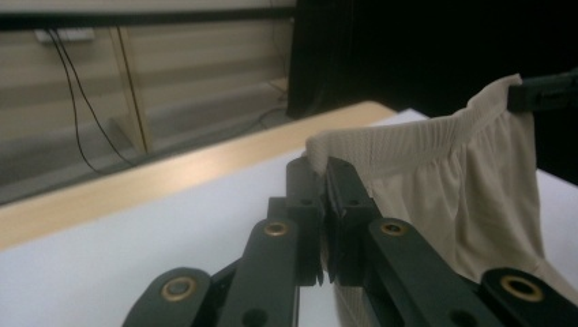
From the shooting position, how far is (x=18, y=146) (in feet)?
4.20

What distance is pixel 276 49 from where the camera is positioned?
1804mm

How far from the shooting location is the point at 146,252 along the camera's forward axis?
0.30m

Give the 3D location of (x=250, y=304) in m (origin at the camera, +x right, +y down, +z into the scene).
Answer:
(-0.007, 0.024, 0.049)

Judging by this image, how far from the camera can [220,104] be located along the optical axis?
198.7 cm

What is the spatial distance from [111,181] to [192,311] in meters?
0.42

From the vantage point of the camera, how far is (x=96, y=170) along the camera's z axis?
138.2cm

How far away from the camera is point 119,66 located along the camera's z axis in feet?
4.12

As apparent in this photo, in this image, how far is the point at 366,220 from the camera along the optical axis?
0.08m

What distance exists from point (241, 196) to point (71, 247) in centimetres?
18.6

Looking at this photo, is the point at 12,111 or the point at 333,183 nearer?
the point at 333,183

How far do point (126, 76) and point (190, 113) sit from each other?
0.58 m

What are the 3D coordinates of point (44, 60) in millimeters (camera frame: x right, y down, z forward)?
(-894, -377, 1072)

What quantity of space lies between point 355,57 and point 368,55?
0.295ft

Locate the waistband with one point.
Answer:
(409,141)

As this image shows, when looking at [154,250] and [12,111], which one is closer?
[154,250]

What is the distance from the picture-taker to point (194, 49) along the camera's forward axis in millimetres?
1452

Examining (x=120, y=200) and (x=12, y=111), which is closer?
(x=120, y=200)
